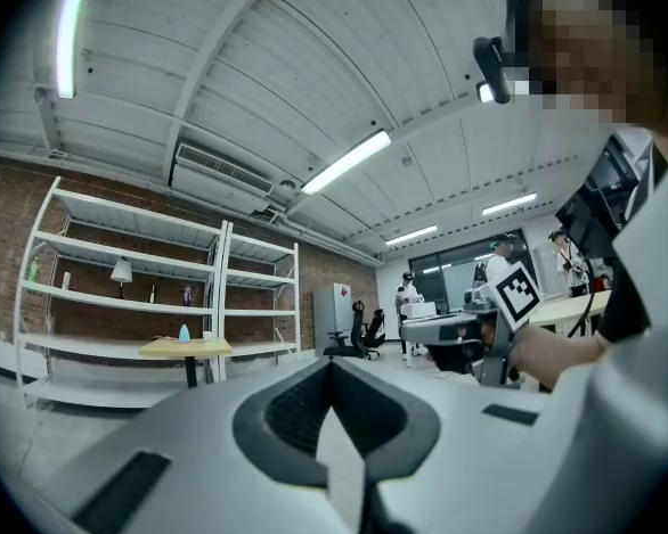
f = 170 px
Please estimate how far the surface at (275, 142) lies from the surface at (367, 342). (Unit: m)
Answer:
3.508 metres
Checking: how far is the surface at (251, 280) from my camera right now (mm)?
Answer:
2137 millimetres
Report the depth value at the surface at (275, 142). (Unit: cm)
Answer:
176.9 centimetres
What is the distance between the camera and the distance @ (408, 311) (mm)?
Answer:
2793 millimetres
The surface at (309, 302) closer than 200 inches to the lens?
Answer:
yes
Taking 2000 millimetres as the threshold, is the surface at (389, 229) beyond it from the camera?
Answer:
yes
